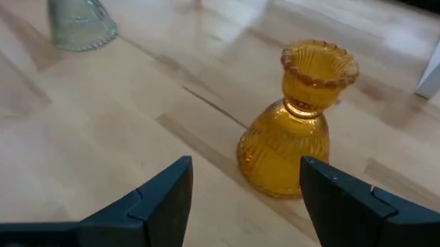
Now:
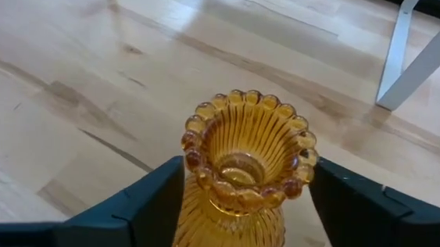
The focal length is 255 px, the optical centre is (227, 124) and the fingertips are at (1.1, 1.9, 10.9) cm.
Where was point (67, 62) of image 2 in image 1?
[170, 43]
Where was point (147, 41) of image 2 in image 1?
[225, 32]
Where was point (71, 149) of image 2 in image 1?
[175, 97]
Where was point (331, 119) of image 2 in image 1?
[373, 99]
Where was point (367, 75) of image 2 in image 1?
[408, 71]
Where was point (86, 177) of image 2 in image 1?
[185, 114]
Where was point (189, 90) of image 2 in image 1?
[256, 67]
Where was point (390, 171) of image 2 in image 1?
[420, 141]
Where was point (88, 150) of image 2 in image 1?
[186, 99]
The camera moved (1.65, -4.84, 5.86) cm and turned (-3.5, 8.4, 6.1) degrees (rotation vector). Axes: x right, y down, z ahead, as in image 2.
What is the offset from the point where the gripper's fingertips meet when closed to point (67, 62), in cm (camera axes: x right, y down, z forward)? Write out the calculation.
In image 1: (170, 43)
Lens distortion: small
With the camera's turn undone = (170, 43) rotated by (3.5, -8.4, -6.1) degrees = (117, 30)
Shift in x = 117 - 67 = 50 px
Pixels from centre = 117 - 227 = -110 px
Depth = (focal length · move right - pixels from centre · move ahead) / shift = (255 · 1.65 - (-110) · 5.86) / 50 = (420.75 - (-644.6)) / 50 = 1065.35 / 50 = 21.3 cm
Right of the camera ≈ -13.5 cm
Down from the camera ≈ -5.2 cm
Offset = (right, down, depth) - fingertips = (-13.5, -5.2, 21.3) - (1.1, 1.9, 10.9) = (-14.6, -7.1, 10.4) cm
If I closed now, would that point be between the fingertips? no
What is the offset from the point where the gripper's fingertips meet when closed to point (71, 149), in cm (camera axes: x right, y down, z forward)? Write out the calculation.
In image 1: (175, 97)
Lens distortion: small
With the camera's turn undone = (175, 97) rotated by (3.5, -8.4, -6.1) degrees = (130, 88)
Shift in y = 88 - 149 = -61 px
Pixels from centre = 88 - 124 = -36 px
Depth = (focal length · move down - pixels from centre · move ahead) / shift = (255 · (-4.84) - (-36) · 5.86) / (-61) = (-1234.2 - (-210.96)) / (-61) = -1023.24 / (-61) = 16.8 cm
Right of the camera = (x - centre x) · depth / focal length = (71 - 227) · 16.8 / 255 = -10.3 cm
Down from the camera = (y - centre y) · depth / focal length = (149 - 124) · 16.8 / 255 = 1.6 cm
Offset = (right, down, depth) - fingertips = (-10.3, 1.6, 16.8) - (1.1, 1.9, 10.9) = (-11.4, -0.3, 5.9) cm
If I closed now, would that point be between the fingertips? no
